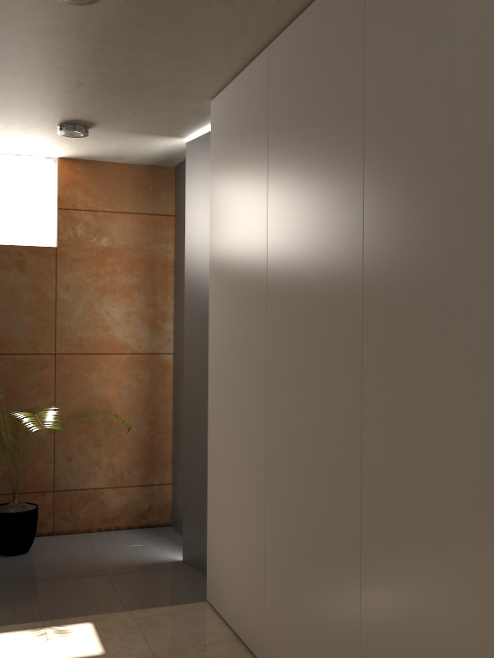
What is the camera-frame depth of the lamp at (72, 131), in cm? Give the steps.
Opposite edges: (57, 129), (88, 131)
Physical size across the view ≈ 18.1 cm
Size in the image = sqrt((88 - 57)^2 + (131 - 129)^2) = 31 px
Focal length ≈ 760 px
Distance from the camera = focal length * physical size / size in the image = 760 * 18.1 / 31 = 443.7 cm
